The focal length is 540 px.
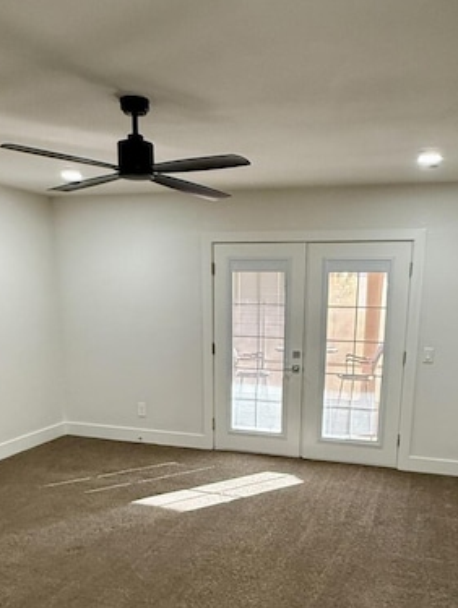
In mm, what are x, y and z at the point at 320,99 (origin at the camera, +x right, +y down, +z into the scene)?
(442, -902, 2773)

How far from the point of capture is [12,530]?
3.29m

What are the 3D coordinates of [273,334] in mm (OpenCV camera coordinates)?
(412, 335, 4887)

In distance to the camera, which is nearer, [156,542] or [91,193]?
[156,542]

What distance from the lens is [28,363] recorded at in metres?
5.22

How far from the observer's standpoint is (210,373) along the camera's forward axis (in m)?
5.09

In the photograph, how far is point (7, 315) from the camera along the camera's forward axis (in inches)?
197

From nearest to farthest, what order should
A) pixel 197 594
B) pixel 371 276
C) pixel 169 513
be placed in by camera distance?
pixel 197 594
pixel 169 513
pixel 371 276

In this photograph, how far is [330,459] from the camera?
4.71 m

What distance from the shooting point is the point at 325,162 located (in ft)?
13.1

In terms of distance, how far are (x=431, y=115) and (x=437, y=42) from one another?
0.83 m

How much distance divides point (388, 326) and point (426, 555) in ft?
6.88

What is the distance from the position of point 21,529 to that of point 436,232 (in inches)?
149

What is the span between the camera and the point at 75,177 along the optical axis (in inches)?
176

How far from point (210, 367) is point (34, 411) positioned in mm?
1791

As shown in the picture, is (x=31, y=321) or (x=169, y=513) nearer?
(x=169, y=513)

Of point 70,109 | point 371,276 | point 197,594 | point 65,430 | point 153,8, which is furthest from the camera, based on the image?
point 65,430

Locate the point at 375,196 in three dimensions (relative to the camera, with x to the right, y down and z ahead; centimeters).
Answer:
(122, -81, 466)

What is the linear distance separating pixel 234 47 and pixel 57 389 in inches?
166

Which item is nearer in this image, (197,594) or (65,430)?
(197,594)

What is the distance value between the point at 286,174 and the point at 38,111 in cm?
192

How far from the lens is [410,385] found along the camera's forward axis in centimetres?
446

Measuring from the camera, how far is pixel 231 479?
427cm
